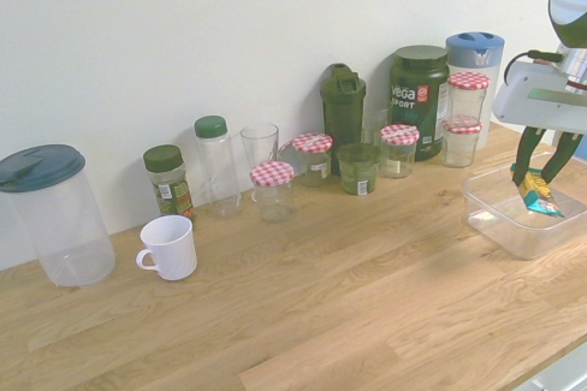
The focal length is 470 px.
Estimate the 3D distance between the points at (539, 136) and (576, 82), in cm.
8.6
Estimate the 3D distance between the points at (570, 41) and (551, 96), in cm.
14.9
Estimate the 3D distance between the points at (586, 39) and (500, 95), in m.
0.168
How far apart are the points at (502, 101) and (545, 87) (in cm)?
5.6
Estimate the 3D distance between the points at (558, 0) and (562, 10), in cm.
1.2
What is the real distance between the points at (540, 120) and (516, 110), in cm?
4.0
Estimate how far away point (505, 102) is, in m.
0.637
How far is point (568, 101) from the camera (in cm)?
63.5
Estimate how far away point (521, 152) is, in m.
0.707
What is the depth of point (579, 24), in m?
0.471
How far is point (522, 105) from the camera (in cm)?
63.9
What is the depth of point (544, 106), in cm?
63.9
